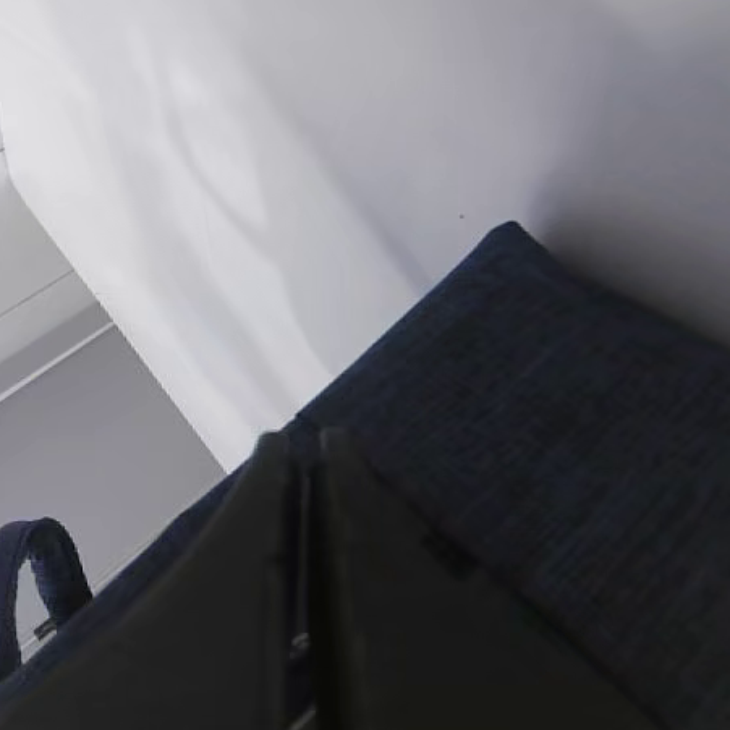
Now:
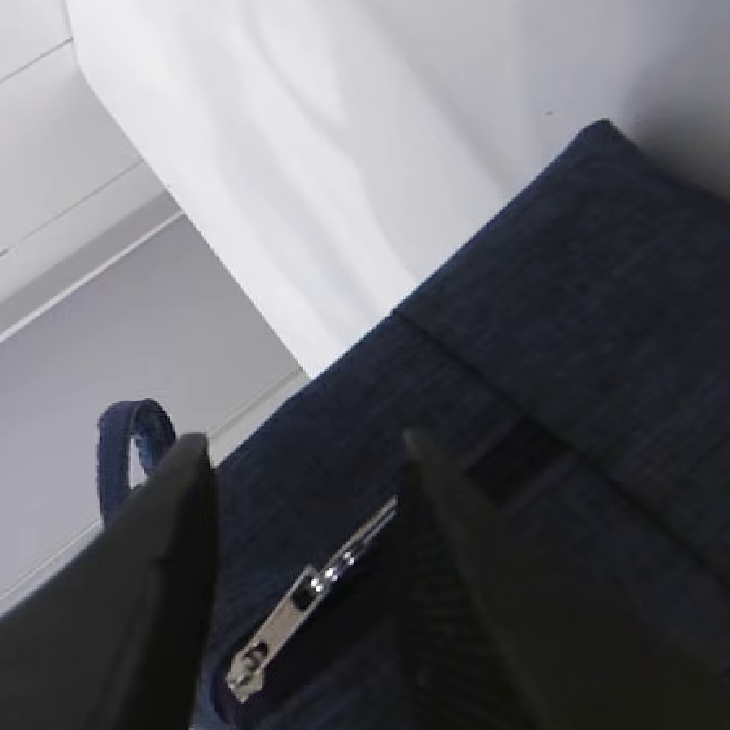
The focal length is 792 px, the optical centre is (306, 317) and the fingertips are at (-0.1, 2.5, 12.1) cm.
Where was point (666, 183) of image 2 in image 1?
[573, 283]
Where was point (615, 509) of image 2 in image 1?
[528, 628]
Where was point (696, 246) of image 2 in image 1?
[604, 345]
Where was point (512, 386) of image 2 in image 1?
[420, 494]
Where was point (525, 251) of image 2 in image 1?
[433, 352]
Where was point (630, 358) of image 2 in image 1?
[541, 462]
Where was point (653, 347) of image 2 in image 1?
[563, 450]
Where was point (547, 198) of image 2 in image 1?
[456, 298]
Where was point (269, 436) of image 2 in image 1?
[156, 556]
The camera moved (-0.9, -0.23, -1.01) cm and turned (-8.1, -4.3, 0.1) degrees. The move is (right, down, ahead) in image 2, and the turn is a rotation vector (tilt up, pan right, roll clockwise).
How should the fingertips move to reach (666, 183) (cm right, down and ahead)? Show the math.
Same point in image 1: (573, 283)
Lens distortion: small, but the point shifts too little to triangulate reliably
Depth by eye ≈ 19.3 cm
Right of the camera = (x - centre x) × depth / focal length = (666 - 306) × 19.3 / 792 = 8.8 cm
Down from the camera = (y - centre y) × depth / focal length = (183 - 317) × 19.3 / 792 = -3.3 cm
Offset = (right, down, depth) - fingertips = (8.8, -3.3, 19.3) - (-0.1, 2.5, 12.1) = (8.9, -5.8, 7.2) cm
Between the fingers? no
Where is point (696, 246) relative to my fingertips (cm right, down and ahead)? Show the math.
Same point in image 1: (604, 345)
Lens distortion: small, but the point shifts too little to triangulate reliably
Depth by eye ≈ 17.7 cm
Right of the camera = (x - centre x) × depth / focal length = (696 - 306) × 17.7 / 792 = 8.7 cm
Down from the camera = (y - centre y) × depth / focal length = (246 - 317) × 17.7 / 792 = -1.6 cm
Offset = (right, down, depth) - fingertips = (8.7, -1.6, 17.7) - (-0.1, 2.5, 12.1) = (8.8, -4.1, 5.6) cm
Between the fingers? no
